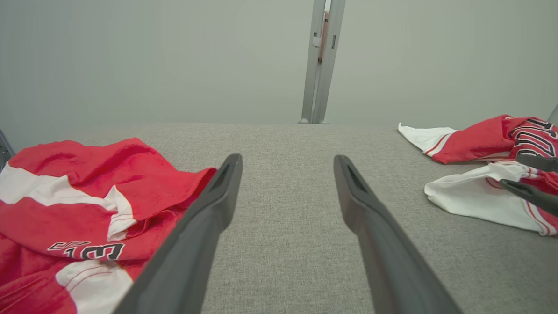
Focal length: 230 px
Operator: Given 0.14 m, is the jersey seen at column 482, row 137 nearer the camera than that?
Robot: No
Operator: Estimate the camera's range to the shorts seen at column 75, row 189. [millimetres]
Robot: 234 mm
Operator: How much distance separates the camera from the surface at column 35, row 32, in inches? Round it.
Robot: 22 in
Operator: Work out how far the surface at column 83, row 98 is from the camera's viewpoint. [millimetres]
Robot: 669 mm
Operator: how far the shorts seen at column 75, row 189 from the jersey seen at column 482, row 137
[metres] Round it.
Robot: 0.53 m
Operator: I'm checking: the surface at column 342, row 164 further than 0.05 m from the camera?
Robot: Yes
